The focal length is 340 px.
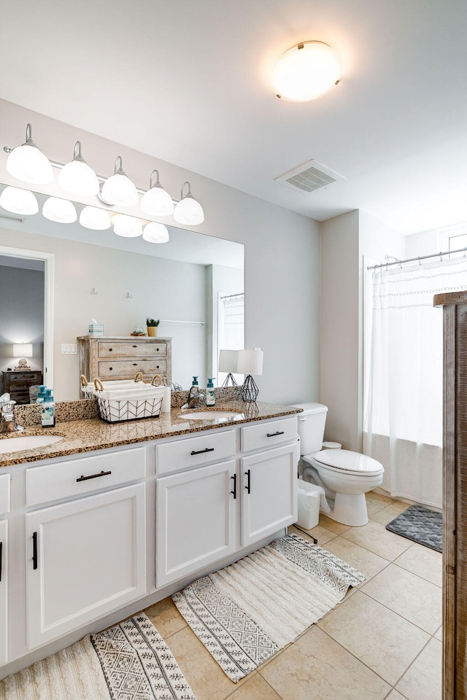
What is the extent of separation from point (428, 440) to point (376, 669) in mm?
1779

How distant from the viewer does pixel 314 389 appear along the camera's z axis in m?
3.21

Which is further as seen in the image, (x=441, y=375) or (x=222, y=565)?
(x=441, y=375)

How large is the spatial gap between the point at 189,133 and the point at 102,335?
125 cm

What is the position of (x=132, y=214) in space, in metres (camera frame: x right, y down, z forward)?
(-0.61, -0.82, 2.05)

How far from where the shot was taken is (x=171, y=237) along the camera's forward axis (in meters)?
2.23

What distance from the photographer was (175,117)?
5.81 ft

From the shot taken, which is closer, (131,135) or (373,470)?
(131,135)

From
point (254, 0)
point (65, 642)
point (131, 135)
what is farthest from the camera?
point (131, 135)

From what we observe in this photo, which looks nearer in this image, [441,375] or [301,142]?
[301,142]

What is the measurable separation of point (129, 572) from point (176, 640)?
14.0 inches

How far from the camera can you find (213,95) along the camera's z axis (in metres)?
1.61

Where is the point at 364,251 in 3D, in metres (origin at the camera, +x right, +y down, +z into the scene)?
(1.17, -0.88, 3.01)

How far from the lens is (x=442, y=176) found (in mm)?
2348

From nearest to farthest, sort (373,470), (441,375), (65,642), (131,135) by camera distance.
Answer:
(65,642) → (131,135) → (373,470) → (441,375)

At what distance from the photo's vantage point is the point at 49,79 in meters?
1.50

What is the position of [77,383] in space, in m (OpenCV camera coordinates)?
(-0.87, 0.19, 1.88)

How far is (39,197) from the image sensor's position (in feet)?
5.73

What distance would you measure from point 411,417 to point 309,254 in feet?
5.53

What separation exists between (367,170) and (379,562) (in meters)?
2.50

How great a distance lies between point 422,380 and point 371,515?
1.14m

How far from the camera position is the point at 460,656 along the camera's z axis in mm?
765

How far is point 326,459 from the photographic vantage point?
8.11 ft
